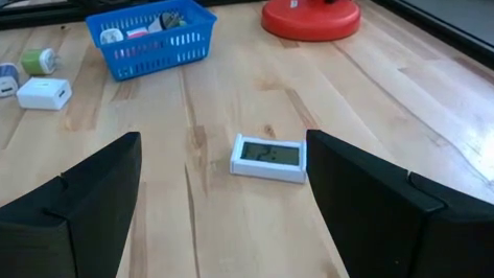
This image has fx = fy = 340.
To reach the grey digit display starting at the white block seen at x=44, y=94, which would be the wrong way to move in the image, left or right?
Left.
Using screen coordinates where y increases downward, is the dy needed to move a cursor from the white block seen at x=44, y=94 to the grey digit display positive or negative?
Positive.
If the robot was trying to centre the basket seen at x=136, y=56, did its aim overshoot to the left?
No.
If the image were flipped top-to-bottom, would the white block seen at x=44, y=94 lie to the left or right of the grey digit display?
Left.
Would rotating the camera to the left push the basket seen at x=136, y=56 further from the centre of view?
No.
